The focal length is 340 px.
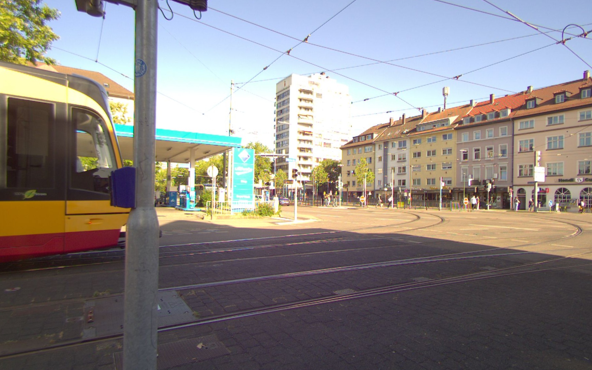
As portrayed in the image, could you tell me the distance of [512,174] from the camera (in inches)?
2183

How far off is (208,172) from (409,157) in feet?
206

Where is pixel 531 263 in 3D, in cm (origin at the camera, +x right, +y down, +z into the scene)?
(486, 157, 699)

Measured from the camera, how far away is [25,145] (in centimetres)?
523

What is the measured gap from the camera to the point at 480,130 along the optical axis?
60.2m

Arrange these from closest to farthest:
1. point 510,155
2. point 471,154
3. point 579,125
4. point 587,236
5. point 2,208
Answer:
point 2,208, point 587,236, point 579,125, point 510,155, point 471,154

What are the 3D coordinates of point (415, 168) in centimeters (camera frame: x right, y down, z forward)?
(2529, -329, 7161)

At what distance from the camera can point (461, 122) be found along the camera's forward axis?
63006mm

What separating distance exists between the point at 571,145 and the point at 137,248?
59.9 meters

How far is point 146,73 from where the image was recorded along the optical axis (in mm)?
1680

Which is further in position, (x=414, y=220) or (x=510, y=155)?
(x=510, y=155)

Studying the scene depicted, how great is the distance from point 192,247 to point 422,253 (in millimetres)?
5500

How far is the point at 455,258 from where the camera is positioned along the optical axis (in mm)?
7330

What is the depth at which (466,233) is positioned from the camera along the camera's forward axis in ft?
38.7

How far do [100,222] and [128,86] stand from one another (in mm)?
5174

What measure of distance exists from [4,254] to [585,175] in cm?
6158

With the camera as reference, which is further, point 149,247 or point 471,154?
point 471,154

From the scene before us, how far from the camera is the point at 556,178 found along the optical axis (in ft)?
165

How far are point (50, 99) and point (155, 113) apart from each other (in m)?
5.07

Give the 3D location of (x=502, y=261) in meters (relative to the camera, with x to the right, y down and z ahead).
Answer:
(4.33, 1.54, 7.12)

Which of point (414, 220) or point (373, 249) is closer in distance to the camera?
point (373, 249)

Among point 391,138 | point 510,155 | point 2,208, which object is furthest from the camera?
point 391,138

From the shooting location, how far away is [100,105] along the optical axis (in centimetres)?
587
